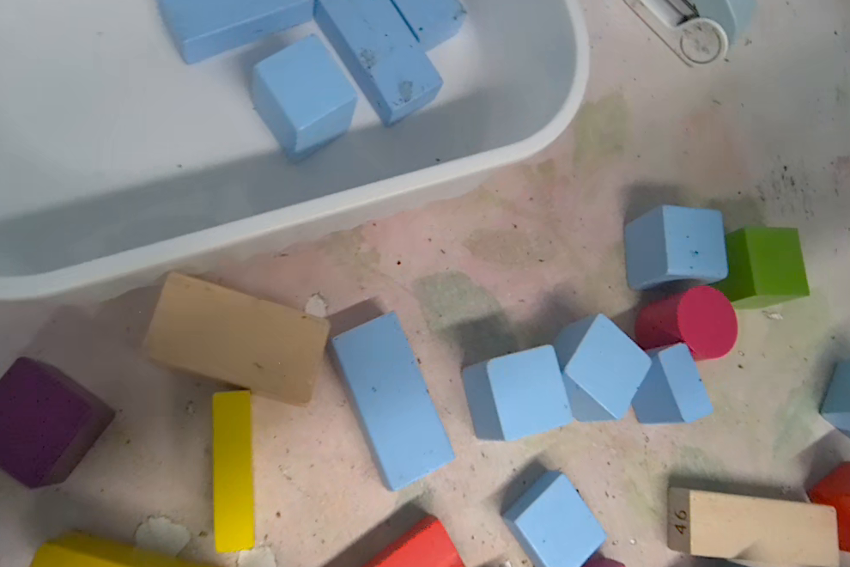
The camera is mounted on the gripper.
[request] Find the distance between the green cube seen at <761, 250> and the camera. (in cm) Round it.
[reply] 26 cm
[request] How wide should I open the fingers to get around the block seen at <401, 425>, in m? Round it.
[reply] 0.03 m
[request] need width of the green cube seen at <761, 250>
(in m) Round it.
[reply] 0.03 m
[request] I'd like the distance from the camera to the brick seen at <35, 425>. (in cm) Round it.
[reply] 19 cm
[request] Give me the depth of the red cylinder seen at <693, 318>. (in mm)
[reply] 246 mm
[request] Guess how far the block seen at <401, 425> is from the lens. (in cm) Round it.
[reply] 22 cm
